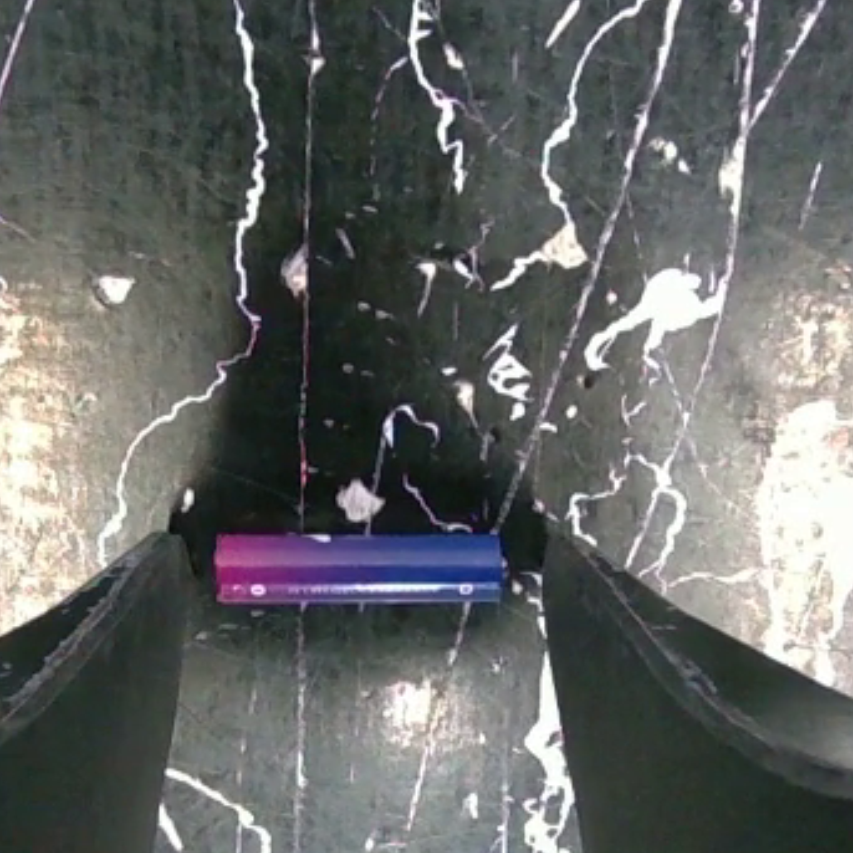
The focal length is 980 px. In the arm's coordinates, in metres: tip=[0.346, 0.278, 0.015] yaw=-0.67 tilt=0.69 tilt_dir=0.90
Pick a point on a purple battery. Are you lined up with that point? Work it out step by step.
Purple battery: pixel (262, 570)
Where the gripper would land if lowered vertically: (368, 565)
Error right in the image: about -0.016 m
Error up in the image: about 0.000 m
Image right, in the arm's axes = (cos(yaw), sin(yaw)) = (cos(-0.67), sin(-0.67)) = (0.784, -0.621)
Image up, in the arm's axes = (-sin(yaw), cos(yaw)) = (0.621, 0.784)
Move = error right * image right + error up * image up = -0.016 * (0.784, -0.621) + 0.000 * (0.621, 0.784) = (-0.013, 0.010) m
New position = tip + move = (0.346, 0.278) + (-0.013, 0.010) = (0.333, 0.288) m
Distance to move = sqrt((-0.013)^2 + 0.010^2) = 0.016 m
Lined up (within 0.02 m)? 0.016 < 0.02, so yes
